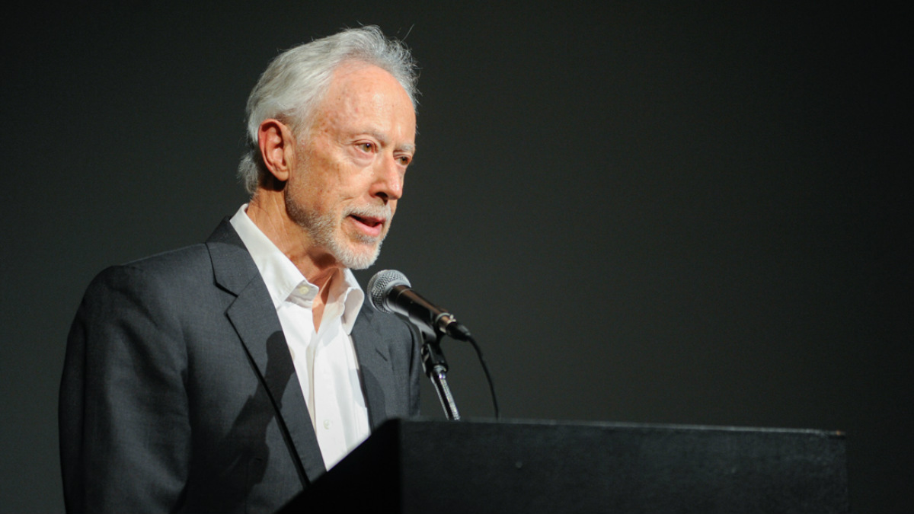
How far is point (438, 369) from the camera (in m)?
4.566
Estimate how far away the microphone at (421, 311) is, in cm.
458.5
